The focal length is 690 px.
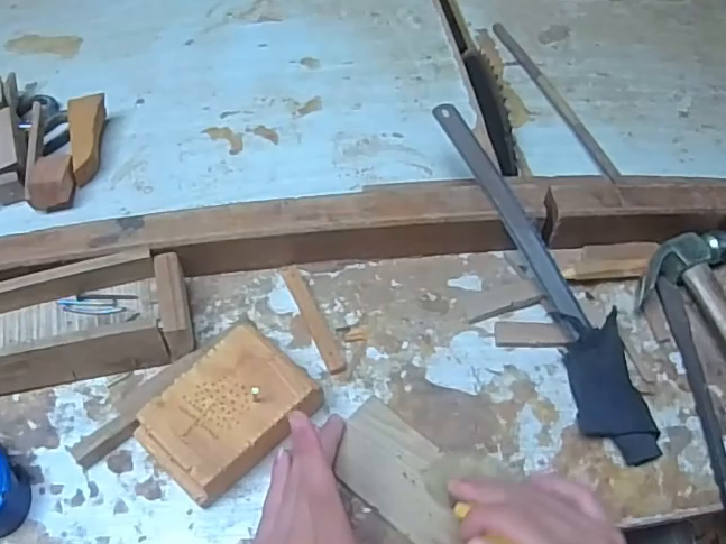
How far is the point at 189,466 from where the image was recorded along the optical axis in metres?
0.408

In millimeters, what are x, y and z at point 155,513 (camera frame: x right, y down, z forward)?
(-138, 159, 425)

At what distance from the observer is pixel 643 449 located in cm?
45.6

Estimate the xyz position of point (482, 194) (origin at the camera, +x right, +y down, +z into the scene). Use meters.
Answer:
(0.094, -0.062, 0.537)

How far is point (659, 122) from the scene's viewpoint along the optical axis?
669mm

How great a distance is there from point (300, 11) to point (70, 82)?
269 millimetres

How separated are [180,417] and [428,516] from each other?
171 millimetres

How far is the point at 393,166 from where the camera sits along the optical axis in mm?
606

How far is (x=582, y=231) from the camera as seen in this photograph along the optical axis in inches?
21.87

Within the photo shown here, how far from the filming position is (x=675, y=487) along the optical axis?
44.5 centimetres

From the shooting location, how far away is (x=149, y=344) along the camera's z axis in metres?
0.472

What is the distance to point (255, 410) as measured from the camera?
0.429m

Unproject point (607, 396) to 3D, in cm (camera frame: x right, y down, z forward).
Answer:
(17.4, 8.3, 46.1)

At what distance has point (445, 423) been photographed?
18.45 inches
